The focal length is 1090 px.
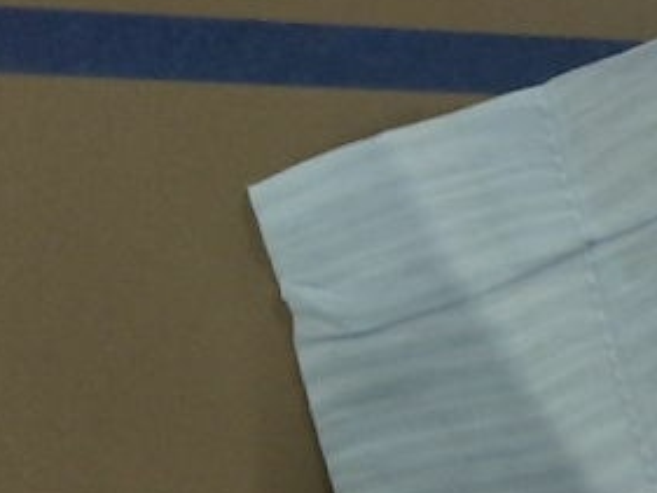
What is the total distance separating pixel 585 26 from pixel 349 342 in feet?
0.209

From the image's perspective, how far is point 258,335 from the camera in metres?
0.165

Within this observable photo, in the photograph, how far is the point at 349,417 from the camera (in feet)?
0.538

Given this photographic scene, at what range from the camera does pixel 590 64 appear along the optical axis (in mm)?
173

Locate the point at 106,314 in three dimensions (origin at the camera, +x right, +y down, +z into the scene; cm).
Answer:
(-3.2, 1.0, 16.3)

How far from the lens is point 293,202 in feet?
0.542

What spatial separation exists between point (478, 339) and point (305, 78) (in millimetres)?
48

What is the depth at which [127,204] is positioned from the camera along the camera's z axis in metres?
0.165

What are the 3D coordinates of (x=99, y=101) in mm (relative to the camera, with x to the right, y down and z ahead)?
(-34, -22, 165)

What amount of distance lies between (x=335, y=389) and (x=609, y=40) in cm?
7.1

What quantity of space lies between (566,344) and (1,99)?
9.2cm

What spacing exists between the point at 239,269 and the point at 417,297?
0.027 m

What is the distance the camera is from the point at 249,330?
0.165 metres

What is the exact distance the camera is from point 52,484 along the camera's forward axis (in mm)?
161

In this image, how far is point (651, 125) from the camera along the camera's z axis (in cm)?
17.1

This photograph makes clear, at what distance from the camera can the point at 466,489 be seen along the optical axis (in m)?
0.164

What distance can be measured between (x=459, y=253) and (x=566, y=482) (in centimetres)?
3.9

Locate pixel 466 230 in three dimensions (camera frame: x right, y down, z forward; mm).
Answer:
(21, -3, 167)
